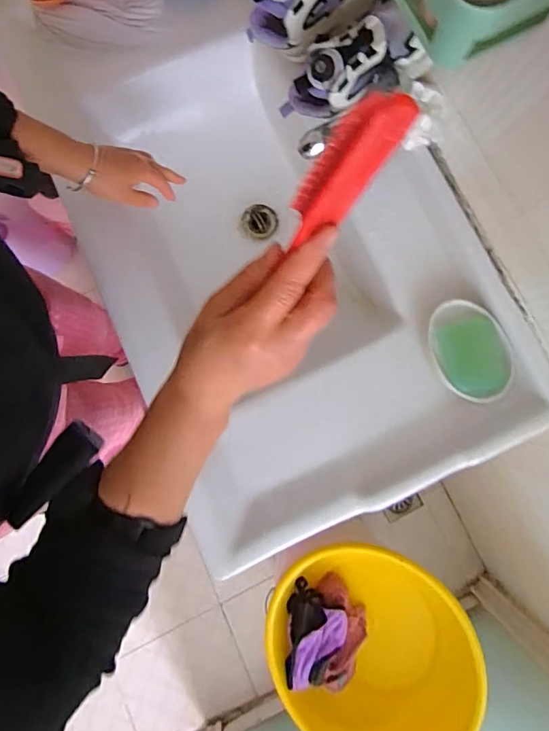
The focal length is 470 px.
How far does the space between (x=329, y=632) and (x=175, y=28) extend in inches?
39.93

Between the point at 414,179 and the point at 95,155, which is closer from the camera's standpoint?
the point at 95,155

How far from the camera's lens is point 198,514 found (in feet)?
1.963

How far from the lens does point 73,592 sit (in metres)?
0.323

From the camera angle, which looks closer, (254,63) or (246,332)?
(246,332)

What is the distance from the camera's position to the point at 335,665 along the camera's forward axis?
969 mm

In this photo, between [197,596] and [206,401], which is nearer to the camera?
[206,401]

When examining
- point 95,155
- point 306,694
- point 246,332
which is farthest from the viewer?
point 306,694

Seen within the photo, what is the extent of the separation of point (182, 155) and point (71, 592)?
0.600 m

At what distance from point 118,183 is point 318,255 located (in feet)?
1.178

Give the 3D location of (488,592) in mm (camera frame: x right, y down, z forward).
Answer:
(520, 525, 1288)

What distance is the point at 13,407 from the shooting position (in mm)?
331

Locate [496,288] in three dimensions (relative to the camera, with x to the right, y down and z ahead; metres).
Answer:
(0.273, -0.101, 0.573)

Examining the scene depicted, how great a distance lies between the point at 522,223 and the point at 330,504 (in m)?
0.382

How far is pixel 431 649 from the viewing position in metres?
0.958

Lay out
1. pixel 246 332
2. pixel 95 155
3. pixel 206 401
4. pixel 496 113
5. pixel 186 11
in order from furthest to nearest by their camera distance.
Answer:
1. pixel 186 11
2. pixel 95 155
3. pixel 496 113
4. pixel 206 401
5. pixel 246 332

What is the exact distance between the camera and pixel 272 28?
0.531 meters

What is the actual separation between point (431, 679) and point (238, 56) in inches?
41.92

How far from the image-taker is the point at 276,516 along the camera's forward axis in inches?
23.34

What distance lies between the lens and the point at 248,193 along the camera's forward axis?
2.386ft

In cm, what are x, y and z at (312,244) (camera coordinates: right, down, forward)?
(2.3, -7.4, 27.1)

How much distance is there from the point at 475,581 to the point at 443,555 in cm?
8.8

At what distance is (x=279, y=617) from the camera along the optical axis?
3.264 ft
